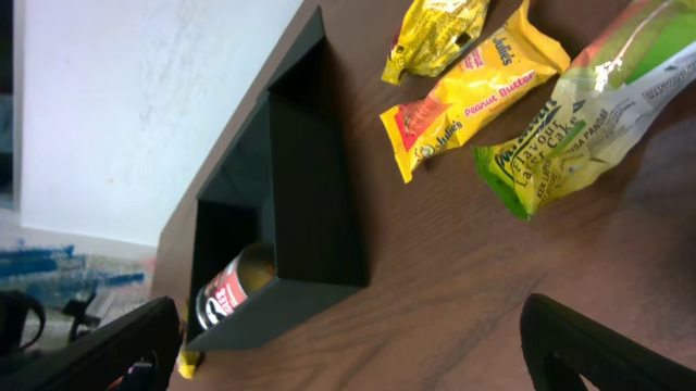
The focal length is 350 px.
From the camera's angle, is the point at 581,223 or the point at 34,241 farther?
the point at 34,241

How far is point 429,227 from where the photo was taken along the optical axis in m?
0.238

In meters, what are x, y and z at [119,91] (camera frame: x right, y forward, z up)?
(-0.426, 0.660, 0.193)

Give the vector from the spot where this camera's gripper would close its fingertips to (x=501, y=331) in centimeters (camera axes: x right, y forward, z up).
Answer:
(8.2, 8.7, -3.7)

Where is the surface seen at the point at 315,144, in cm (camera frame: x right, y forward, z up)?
(-2.6, 32.2, 4.4)

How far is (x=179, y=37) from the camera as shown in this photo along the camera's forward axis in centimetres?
58.7

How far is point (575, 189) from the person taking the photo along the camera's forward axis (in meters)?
0.166

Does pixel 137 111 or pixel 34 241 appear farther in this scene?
pixel 34 241

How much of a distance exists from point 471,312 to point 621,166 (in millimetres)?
104

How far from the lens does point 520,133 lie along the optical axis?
0.661 feet

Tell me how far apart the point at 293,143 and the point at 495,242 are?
0.596ft

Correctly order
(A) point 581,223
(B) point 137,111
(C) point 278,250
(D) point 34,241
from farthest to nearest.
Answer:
(D) point 34,241 > (B) point 137,111 > (C) point 278,250 > (A) point 581,223

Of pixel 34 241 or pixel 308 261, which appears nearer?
pixel 308 261

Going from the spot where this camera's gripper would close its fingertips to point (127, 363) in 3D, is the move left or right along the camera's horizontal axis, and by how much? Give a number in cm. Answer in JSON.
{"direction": "left", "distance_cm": 4.7}

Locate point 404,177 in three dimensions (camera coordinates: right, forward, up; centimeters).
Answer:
(4.2, 24.8, 1.1)

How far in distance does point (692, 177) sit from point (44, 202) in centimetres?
120.8

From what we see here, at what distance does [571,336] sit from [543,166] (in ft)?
0.345

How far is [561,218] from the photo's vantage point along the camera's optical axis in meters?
0.172

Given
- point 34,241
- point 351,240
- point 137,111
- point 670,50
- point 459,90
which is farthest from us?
point 34,241

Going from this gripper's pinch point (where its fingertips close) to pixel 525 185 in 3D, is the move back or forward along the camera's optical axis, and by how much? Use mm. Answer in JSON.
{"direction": "forward", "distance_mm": 63}

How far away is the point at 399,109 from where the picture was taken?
26.4 cm

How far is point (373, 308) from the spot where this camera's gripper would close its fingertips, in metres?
0.174

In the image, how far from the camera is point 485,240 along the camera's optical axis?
0.662 feet

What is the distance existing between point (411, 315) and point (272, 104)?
210 millimetres

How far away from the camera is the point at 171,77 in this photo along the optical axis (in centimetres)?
64.6

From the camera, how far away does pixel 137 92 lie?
665 millimetres

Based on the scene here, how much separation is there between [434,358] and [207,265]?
0.282 m
